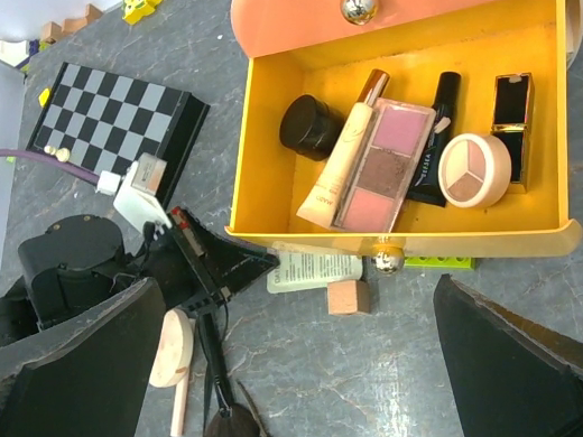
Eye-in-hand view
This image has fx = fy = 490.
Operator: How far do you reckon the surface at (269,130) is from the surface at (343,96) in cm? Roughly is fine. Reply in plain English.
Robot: ~7 cm
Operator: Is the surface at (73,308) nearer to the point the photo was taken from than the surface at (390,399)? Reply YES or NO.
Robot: YES
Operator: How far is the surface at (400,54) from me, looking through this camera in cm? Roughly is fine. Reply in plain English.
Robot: I'd estimate 39 cm.
